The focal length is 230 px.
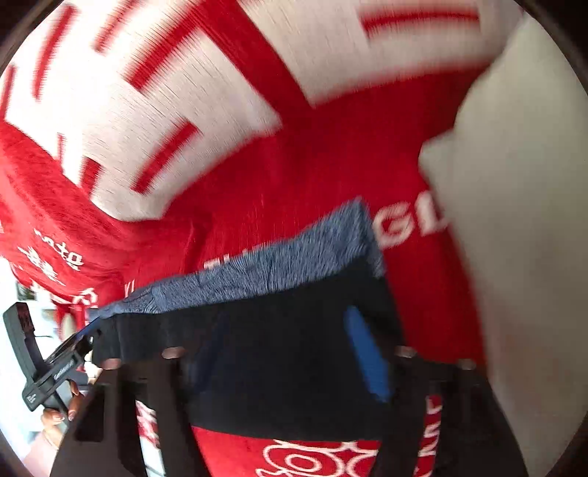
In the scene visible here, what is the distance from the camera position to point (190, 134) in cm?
12.5

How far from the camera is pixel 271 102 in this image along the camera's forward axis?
11.7cm

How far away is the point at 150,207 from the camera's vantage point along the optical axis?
0.184 m

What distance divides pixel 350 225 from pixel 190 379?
14.2 cm

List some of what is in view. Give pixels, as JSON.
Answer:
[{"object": "pants", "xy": [279, 352]}, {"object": "cream pillow", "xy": [522, 239]}, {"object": "patterned band", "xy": [257, 272]}, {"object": "red blanket", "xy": [331, 154]}]

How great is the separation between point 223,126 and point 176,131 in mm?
33

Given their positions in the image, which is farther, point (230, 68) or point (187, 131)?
point (187, 131)

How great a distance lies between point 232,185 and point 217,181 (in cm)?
1.5

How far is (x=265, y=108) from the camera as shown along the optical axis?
12.0 centimetres

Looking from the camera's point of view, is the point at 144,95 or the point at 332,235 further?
the point at 332,235

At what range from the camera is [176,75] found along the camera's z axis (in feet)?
0.276

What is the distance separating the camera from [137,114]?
9.9cm

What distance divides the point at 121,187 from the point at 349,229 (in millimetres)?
194

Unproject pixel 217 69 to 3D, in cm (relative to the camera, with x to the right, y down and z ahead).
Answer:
(-3.9, -9.6, 8.8)

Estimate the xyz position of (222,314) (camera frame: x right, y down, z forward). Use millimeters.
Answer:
(-53, 51, 165)

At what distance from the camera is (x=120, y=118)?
9.7cm

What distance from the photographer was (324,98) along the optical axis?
4.65 inches

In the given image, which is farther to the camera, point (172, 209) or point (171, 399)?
point (172, 209)
